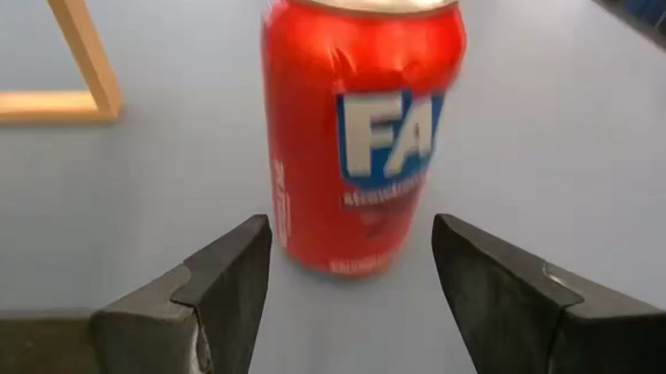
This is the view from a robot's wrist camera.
Right now, the red can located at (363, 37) is 54 mm from the gripper tips.
